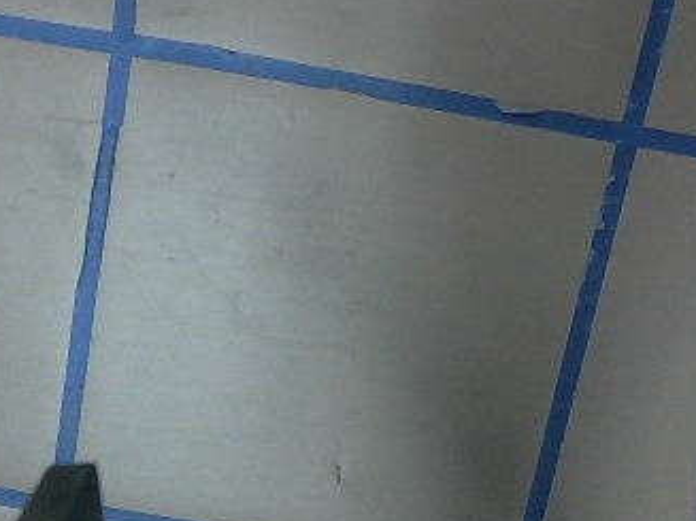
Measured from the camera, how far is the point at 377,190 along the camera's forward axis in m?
0.471

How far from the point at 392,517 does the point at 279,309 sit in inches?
4.89

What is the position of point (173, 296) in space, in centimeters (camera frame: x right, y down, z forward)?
(-8.5, 1.8, 48.2)

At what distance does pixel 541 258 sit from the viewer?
47.9cm

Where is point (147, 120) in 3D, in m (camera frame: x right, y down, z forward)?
(-0.093, -0.066, 0.462)

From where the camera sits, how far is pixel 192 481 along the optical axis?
0.506m

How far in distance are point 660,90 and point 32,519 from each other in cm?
39.9

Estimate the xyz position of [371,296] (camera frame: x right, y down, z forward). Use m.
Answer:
(0.011, 0.017, 0.483)

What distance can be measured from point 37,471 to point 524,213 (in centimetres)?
27.5

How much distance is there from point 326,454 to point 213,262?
113 mm

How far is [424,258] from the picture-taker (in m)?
0.479

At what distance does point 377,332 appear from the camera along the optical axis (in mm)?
488

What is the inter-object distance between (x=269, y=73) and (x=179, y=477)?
208 mm

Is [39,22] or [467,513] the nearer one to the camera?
[39,22]

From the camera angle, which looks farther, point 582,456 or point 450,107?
point 582,456

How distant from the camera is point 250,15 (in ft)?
1.479

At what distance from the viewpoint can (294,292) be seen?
1.583 feet

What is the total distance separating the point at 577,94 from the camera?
0.461 meters

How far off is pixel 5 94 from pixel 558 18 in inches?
10.13

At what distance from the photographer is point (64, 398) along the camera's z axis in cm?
49.4

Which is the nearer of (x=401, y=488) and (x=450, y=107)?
(x=450, y=107)
